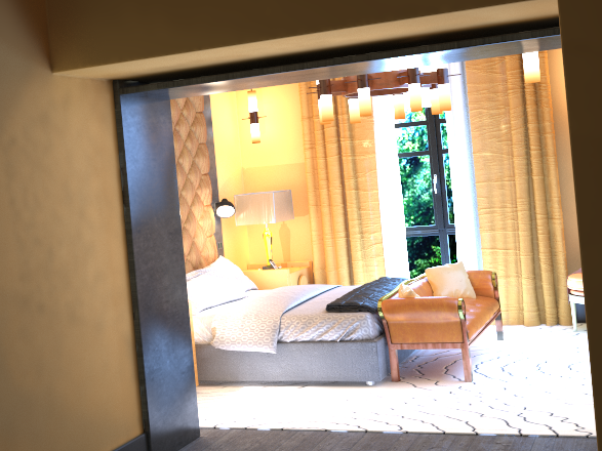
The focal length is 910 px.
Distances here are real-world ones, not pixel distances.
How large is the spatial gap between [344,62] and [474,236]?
4.30 meters

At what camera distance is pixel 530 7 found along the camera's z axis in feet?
12.8

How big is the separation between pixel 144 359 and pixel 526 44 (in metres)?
2.69

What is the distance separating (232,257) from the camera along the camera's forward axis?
9.16 metres

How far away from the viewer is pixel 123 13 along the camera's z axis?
4398 mm

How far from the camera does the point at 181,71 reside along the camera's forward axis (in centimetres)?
497

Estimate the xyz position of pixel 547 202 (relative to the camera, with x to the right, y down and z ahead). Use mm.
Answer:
(2233, -212, 8296)

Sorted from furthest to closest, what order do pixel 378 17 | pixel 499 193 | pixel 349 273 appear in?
1. pixel 349 273
2. pixel 499 193
3. pixel 378 17

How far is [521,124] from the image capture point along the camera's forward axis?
8.24 metres

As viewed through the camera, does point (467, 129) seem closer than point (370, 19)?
No

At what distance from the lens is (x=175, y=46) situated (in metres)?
4.31

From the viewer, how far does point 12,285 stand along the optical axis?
13.8ft

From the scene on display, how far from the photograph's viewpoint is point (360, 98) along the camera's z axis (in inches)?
255

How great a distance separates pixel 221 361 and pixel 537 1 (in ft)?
13.5

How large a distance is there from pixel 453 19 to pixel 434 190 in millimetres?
5086

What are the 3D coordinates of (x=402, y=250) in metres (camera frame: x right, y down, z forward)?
(0.98, 0.24, 8.86)

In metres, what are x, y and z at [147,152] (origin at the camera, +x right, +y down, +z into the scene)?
(-0.91, -0.43, 5.32)

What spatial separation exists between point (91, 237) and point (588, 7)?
2725 millimetres

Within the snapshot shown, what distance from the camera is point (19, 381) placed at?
4.23 metres

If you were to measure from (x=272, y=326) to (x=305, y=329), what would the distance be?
0.25 m

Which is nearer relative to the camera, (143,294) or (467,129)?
(143,294)

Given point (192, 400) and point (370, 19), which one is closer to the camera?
point (370, 19)

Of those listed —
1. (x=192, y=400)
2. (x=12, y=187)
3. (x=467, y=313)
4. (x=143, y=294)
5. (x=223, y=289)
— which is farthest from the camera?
(x=223, y=289)
